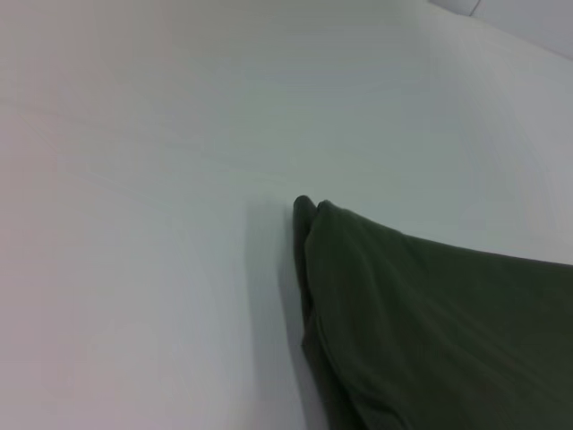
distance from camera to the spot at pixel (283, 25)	55.9 cm
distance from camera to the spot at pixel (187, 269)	27.2 cm
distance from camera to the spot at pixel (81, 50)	37.2 cm
